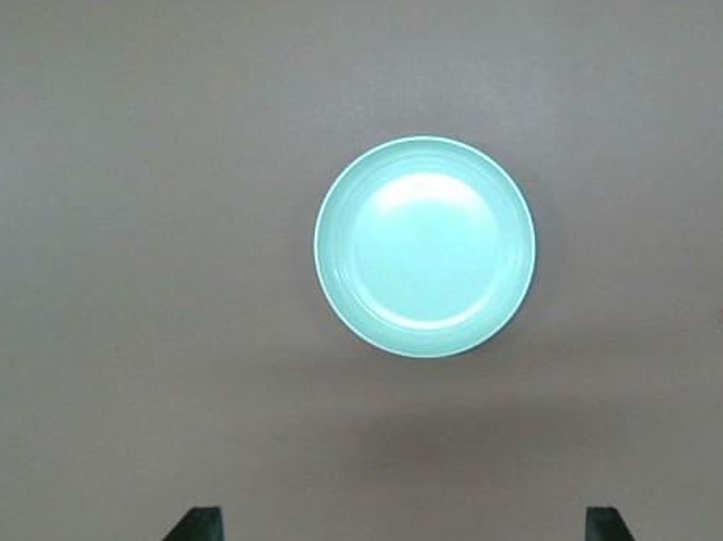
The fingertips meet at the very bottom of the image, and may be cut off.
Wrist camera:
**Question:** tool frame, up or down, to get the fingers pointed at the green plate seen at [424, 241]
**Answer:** up

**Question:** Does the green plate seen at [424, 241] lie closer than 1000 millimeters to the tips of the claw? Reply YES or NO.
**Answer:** YES

